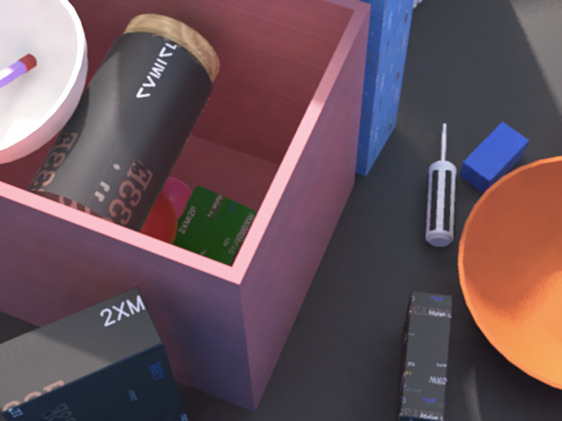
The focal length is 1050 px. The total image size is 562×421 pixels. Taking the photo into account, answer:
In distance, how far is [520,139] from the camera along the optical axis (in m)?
0.822

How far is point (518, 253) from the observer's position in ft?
2.599

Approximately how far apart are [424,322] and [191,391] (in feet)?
0.577

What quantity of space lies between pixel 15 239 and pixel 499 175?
381mm

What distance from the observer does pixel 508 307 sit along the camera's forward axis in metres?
0.772

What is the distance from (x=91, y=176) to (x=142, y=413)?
5.90 inches

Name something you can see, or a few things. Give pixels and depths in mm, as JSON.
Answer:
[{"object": "block", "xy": [493, 157], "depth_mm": 815}, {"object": "screwdriver", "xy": [441, 199], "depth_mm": 798}]

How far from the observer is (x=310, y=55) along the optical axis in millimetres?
693

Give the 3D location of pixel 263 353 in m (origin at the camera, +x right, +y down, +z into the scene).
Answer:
(-0.011, 0.094, 0.696)

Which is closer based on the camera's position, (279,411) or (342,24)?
(342,24)

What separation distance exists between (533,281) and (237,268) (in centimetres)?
31.3

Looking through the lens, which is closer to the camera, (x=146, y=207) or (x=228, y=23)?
(x=146, y=207)

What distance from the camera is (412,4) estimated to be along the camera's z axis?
2.353 feet

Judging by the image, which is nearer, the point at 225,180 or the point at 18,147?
the point at 18,147

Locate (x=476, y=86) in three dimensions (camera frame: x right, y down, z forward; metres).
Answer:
(0.162, -0.103, 0.873)

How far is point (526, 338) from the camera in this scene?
75.9cm

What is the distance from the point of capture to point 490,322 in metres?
0.747

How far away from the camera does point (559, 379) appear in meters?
0.724
